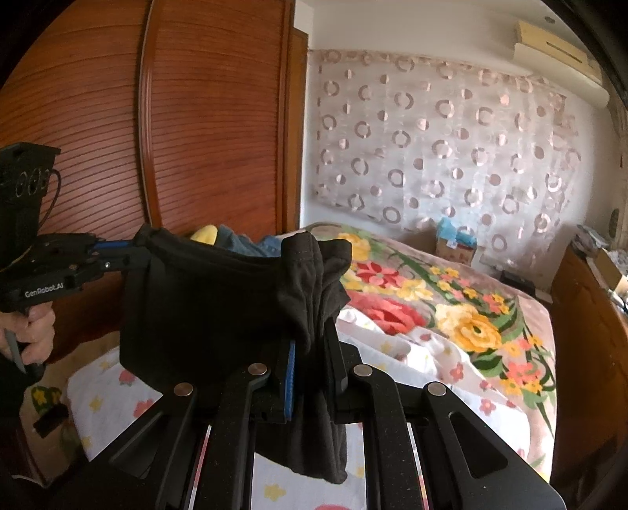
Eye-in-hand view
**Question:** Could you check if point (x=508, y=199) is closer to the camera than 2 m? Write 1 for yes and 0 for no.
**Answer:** 1

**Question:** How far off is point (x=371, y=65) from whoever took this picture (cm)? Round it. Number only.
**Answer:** 140

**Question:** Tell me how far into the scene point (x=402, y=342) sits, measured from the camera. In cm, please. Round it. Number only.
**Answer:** 56

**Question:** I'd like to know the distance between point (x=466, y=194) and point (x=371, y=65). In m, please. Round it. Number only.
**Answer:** 1.24

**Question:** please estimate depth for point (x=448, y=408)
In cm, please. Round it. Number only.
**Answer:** 6

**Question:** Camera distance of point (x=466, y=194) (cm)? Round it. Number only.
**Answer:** 148

